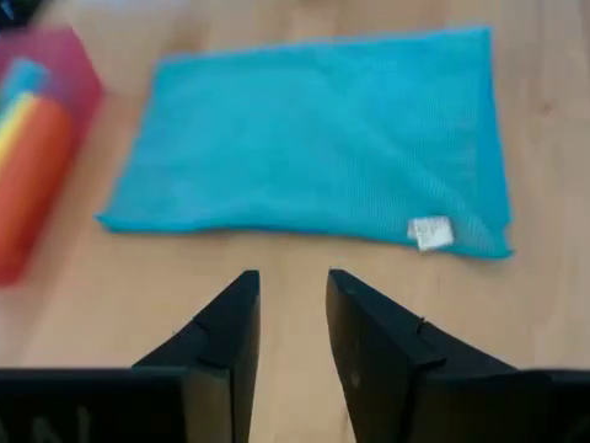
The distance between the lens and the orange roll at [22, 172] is 33.1 centimetres.
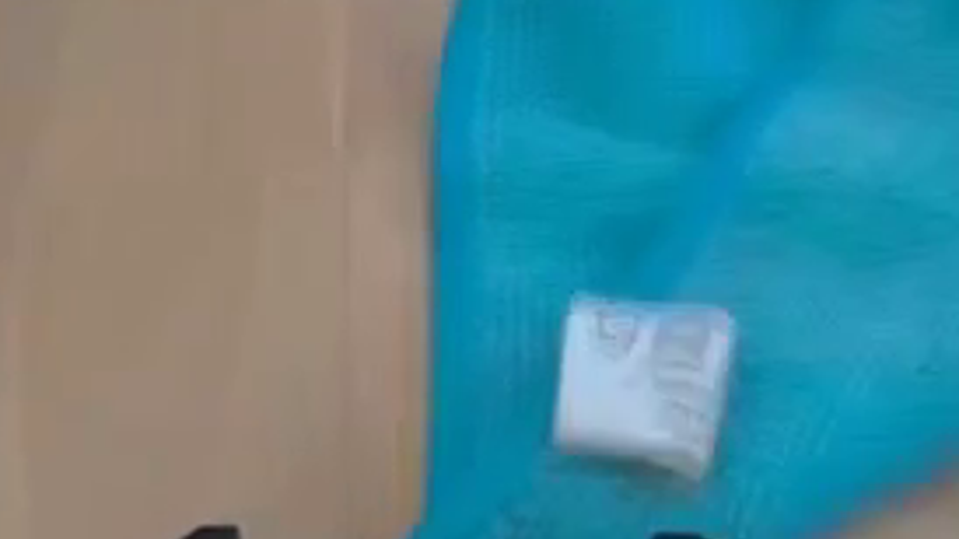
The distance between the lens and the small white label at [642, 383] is 11.6 centimetres.
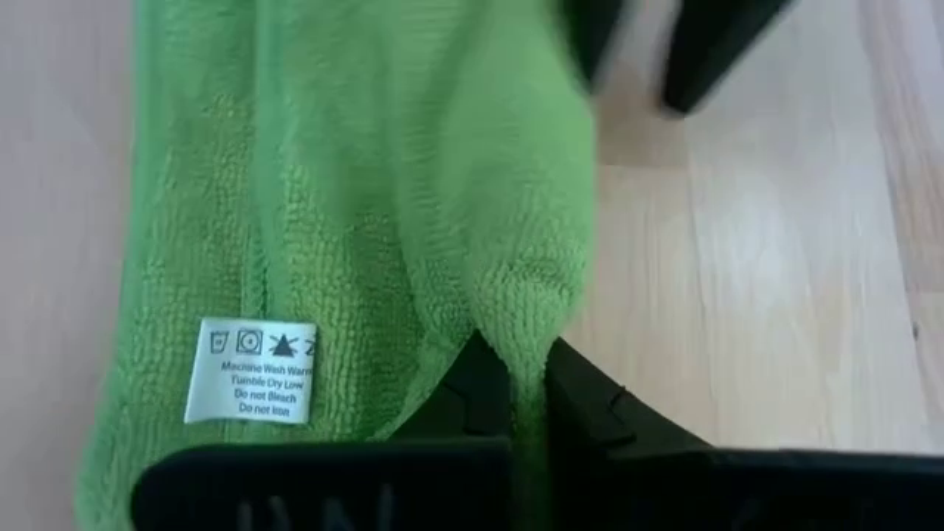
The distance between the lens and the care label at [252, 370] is 10.5 centimetres.
